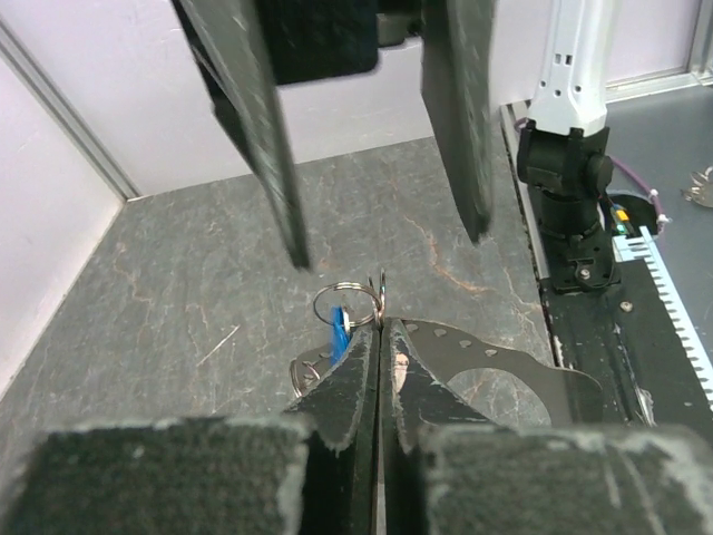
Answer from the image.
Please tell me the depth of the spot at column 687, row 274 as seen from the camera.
0.471 meters
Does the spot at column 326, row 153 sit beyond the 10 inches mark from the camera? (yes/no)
yes
